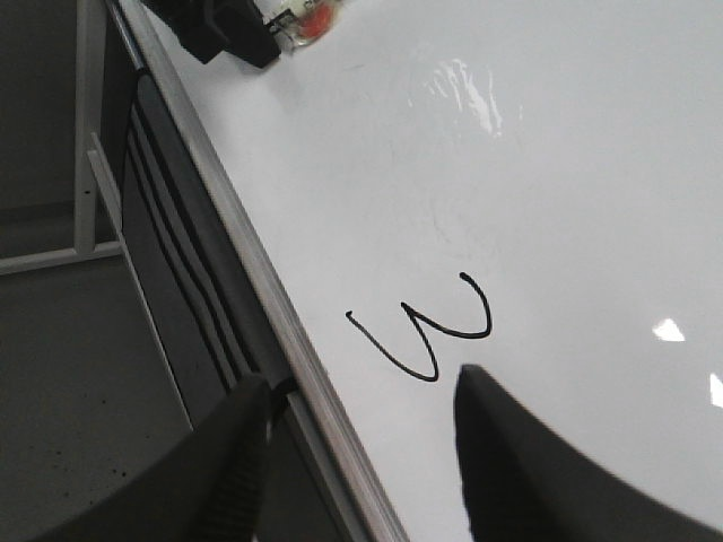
jaw tips to the whiteboard at 523,146 forward along the tool axis - 21 centimetres
side shift to align with the whiteboard at 523,146 - right 9 centimetres
